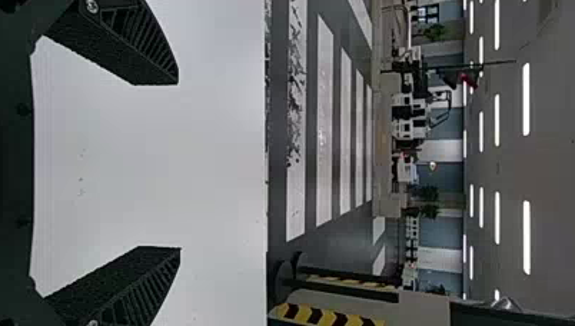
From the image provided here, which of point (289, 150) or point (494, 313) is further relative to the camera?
point (289, 150)

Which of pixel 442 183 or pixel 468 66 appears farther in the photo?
pixel 442 183

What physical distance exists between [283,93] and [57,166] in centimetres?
230.2

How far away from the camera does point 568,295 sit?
3694 mm

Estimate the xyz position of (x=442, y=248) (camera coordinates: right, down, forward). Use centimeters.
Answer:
(651.5, 357.6, 1282.2)

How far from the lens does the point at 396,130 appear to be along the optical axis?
8.69m

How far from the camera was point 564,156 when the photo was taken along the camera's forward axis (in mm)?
3858

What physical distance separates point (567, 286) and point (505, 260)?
3.12 metres

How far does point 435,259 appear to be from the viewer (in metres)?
12.85

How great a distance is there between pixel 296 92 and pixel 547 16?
14.446ft

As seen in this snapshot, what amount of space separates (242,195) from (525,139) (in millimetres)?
6475

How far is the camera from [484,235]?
8763 millimetres

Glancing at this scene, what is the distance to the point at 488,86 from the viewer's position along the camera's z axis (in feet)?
27.71

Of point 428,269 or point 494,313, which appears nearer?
point 494,313

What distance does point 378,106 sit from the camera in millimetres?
6766

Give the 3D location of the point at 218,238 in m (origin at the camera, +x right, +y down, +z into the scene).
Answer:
(-0.115, 0.125, 0.519)

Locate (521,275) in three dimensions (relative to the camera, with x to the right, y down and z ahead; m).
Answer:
(4.256, 2.046, 5.504)

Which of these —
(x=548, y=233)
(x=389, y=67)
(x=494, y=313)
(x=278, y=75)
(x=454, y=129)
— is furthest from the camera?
(x=454, y=129)

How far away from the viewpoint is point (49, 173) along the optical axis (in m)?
0.29

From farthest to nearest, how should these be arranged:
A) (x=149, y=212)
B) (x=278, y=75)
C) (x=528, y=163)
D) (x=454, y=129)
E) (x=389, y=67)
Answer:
1. (x=454, y=129)
2. (x=389, y=67)
3. (x=528, y=163)
4. (x=278, y=75)
5. (x=149, y=212)

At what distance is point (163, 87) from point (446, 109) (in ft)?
46.23

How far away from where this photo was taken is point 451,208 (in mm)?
12790

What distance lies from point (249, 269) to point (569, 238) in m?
4.72
